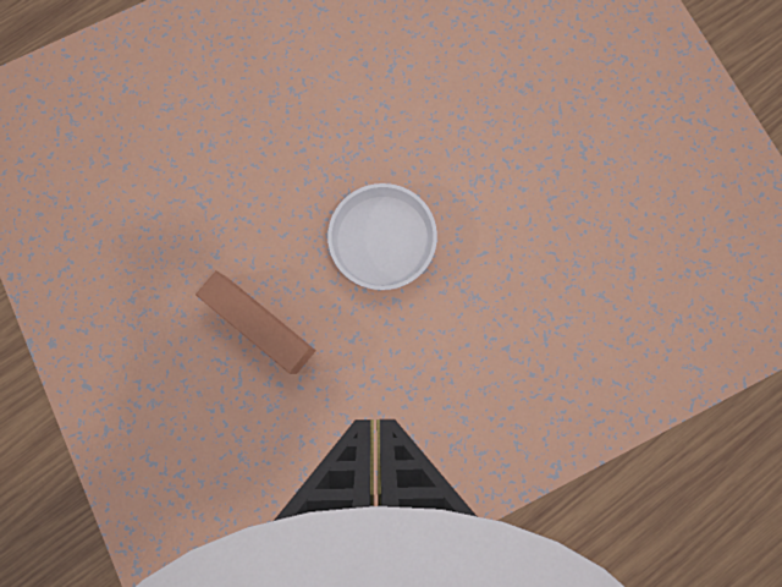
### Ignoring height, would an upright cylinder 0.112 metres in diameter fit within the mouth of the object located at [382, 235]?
no

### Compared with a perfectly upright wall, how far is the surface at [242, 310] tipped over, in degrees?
90

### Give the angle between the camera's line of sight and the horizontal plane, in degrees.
81

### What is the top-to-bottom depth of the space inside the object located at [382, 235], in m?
0.010

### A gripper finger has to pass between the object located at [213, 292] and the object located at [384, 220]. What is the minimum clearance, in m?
0.043

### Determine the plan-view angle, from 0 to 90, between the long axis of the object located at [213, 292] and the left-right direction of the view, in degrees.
39

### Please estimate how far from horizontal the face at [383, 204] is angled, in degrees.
0

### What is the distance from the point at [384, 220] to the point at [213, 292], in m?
0.105

